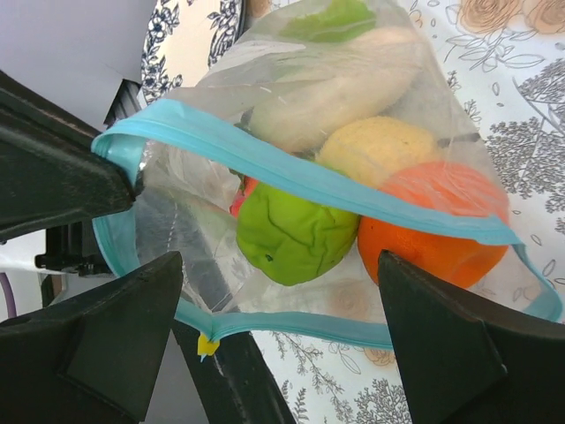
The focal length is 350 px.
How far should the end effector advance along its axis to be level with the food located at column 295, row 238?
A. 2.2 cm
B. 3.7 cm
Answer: A
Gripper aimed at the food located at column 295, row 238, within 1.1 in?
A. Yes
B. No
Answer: A
